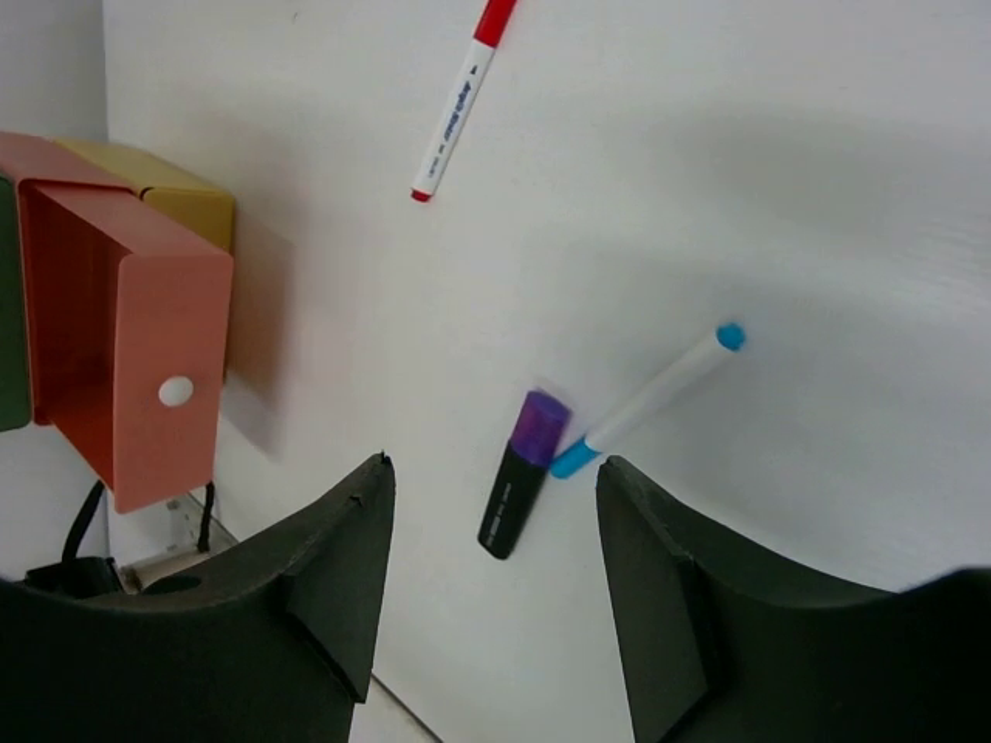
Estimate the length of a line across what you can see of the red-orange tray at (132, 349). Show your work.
Real size ≈ 23.7 cm
Edges: (116, 178), (116, 510)
Size in pixels = 510 - 178 = 332 px
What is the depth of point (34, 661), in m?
0.039
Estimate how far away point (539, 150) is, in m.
0.305
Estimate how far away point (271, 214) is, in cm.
47.3
